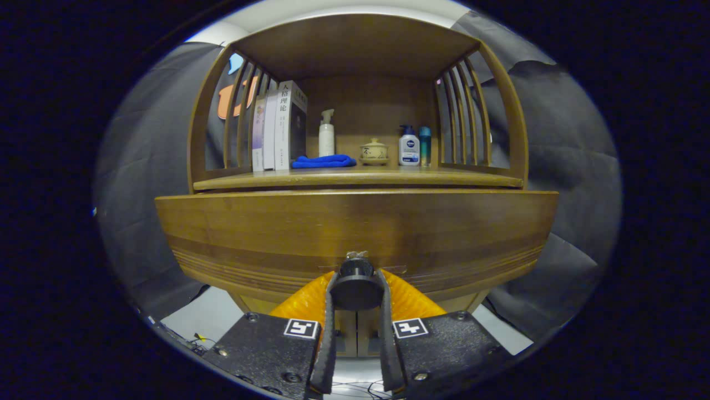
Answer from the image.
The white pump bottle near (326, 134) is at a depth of 46.1 cm.
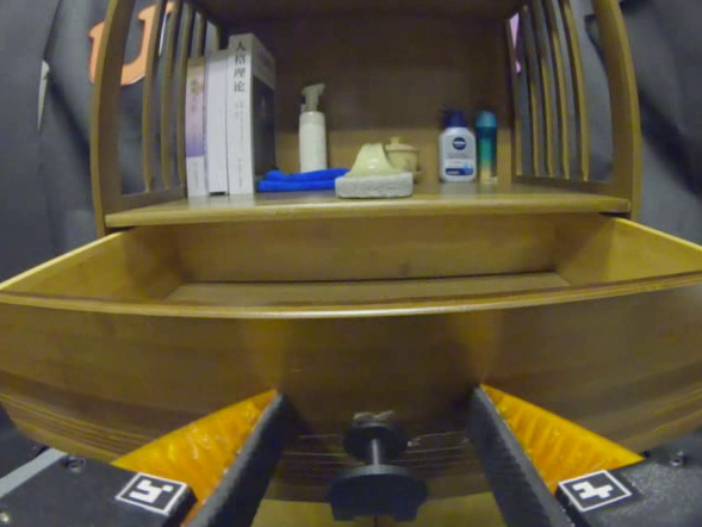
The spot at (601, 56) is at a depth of 73.9 cm.
